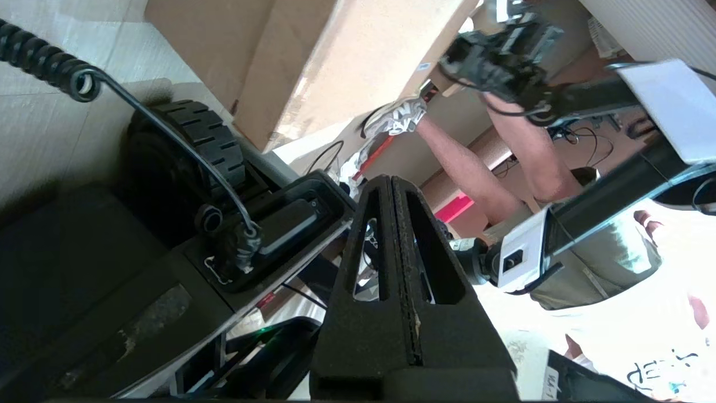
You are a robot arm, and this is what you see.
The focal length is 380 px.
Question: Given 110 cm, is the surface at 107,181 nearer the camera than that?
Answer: Yes

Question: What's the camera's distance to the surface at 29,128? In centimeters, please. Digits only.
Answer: 32.6

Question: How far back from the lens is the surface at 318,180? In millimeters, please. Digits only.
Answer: 467

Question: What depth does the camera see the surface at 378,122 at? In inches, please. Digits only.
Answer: 44.5

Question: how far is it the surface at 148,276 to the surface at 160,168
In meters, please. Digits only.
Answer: 0.138

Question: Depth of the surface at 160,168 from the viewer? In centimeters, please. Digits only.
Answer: 40.5

